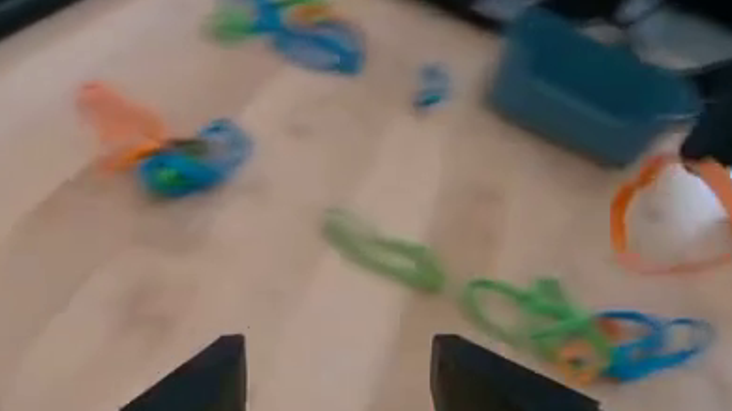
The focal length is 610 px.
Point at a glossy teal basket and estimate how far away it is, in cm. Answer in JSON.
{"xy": [603, 92], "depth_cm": 53.6}
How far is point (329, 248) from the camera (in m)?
0.34
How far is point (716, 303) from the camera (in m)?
0.41
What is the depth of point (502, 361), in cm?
9.3
